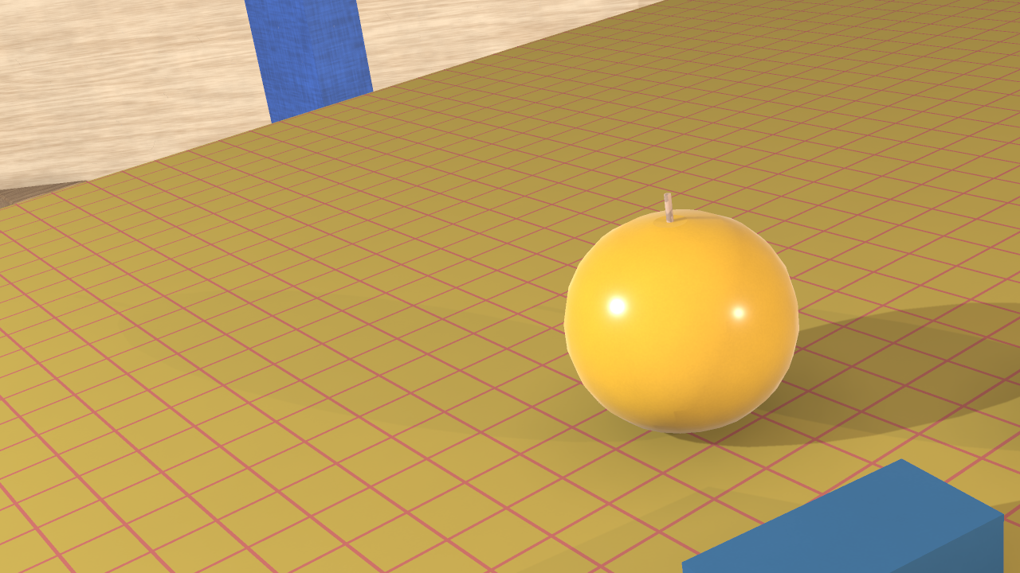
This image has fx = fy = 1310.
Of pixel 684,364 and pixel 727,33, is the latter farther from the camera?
Yes.
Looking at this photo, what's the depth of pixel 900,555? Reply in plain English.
Around 356mm.
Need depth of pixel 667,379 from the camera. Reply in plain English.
Depth: 439mm.
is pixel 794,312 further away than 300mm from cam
Yes.
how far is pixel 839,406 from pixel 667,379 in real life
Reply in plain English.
Estimated: 80mm.
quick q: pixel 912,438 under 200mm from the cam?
No.
